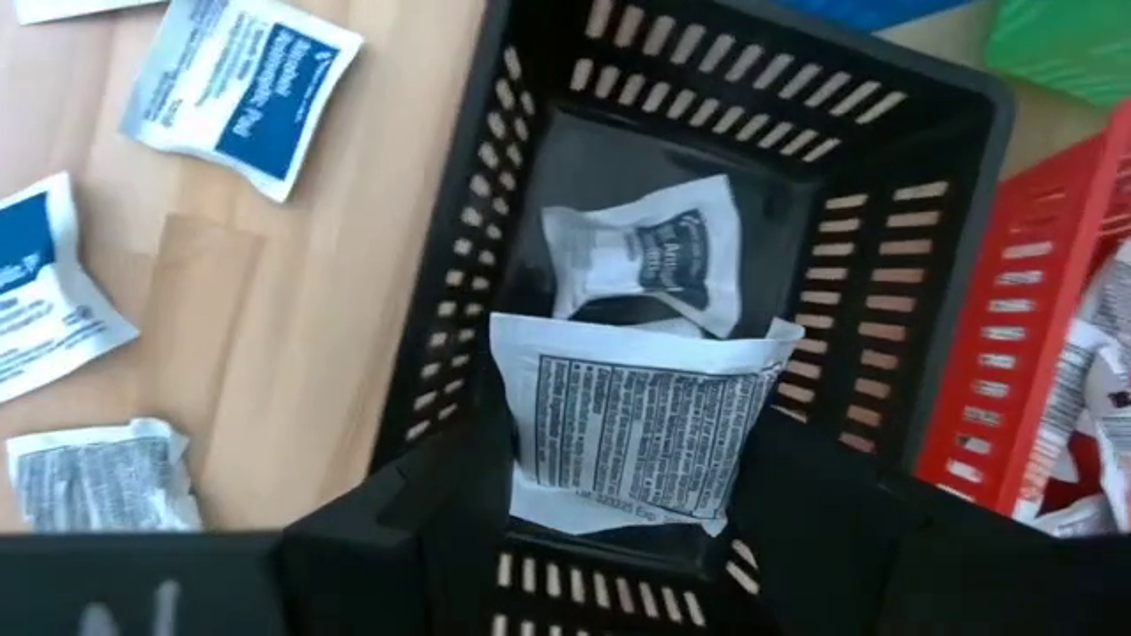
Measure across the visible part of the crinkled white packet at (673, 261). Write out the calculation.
Actual size ≈ 5.3 cm
Edge pixels: (556, 275), (738, 254)
Size in the image = sqrt((738 - 556)^2 + (275 - 254)^2) = 183 px
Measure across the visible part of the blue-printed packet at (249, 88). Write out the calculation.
Actual size ≈ 4.7 cm
Edge pixels: (153, 46), (318, 118)
Size in the image = sqrt((318 - 153)^2 + (118 - 46)^2) = 180 px
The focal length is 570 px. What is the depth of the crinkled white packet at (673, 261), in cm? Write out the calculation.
Distance = focal length * actual size / size in the image = 570 * 5.3 / 183 = 16.5 cm
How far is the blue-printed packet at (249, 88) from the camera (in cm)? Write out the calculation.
Distance = focal length * actual size / size in the image = 570 * 4.7 / 180 = 14.9 cm
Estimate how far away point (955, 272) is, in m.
0.122
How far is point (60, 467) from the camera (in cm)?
15.3
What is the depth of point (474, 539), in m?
0.078
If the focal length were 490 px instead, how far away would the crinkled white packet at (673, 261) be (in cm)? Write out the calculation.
Distance = focal length * actual size / size in the image = 490 * 5.3 / 183 = 14.2 cm
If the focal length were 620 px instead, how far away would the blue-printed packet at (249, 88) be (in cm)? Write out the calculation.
Distance = focal length * actual size / size in the image = 620 * 4.7 / 180 = 16.2 cm
